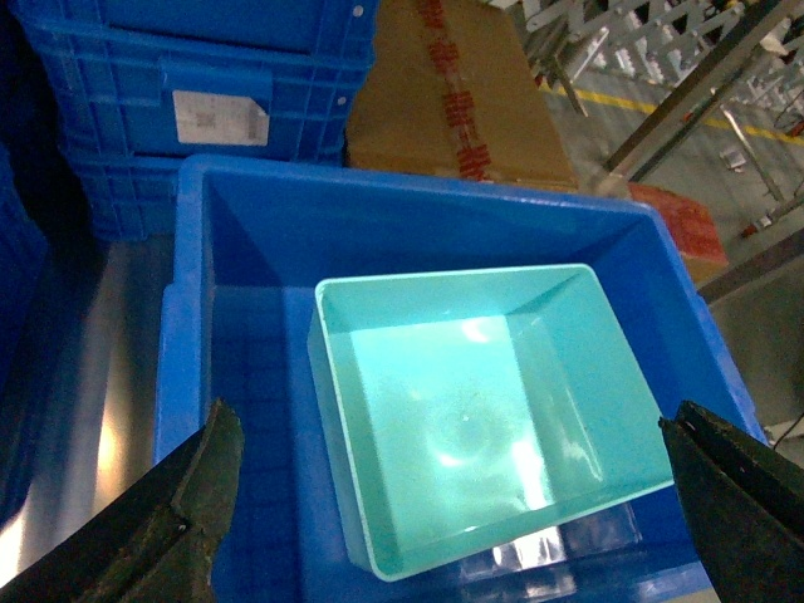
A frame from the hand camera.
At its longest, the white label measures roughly nine centimetres.
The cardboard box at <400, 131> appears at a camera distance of seventy-three centimetres.
